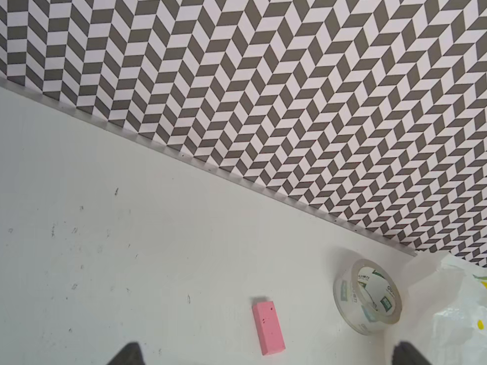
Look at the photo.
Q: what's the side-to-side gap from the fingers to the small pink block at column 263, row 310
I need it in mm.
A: 15 millimetres right
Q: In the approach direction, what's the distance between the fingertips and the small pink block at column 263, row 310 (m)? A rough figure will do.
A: 0.26 metres
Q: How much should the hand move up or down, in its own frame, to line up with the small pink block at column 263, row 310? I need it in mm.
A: 286 millimetres down
